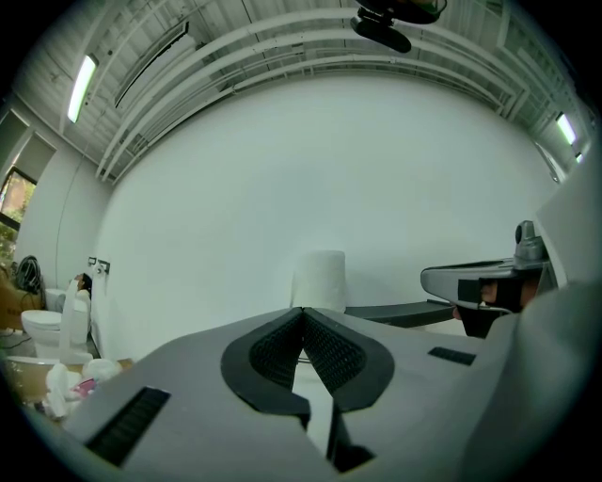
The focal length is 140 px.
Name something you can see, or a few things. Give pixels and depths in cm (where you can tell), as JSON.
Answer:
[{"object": "holder", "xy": [394, 313]}, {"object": "roll", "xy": [320, 280], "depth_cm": 21.6}]

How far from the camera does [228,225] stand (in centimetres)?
41.2

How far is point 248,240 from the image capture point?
381 millimetres

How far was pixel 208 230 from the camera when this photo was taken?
42.6 centimetres

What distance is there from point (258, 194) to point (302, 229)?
19.2 cm

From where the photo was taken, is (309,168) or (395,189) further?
(309,168)

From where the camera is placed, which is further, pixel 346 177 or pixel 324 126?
pixel 324 126

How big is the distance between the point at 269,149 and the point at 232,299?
538 mm

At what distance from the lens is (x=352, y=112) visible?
0.498 m

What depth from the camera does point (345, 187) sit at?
0.373 m

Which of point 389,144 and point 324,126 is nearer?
point 389,144

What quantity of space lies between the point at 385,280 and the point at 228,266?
40.1 cm

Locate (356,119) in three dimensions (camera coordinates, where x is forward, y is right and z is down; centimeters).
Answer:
(47.4, 23.3, -50.8)

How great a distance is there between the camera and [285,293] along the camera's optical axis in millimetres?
316

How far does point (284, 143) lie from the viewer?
0.488m

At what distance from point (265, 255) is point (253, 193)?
0.698ft

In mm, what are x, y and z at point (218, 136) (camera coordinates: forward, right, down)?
(647, -481, -597)

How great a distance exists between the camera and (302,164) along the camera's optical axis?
432 millimetres
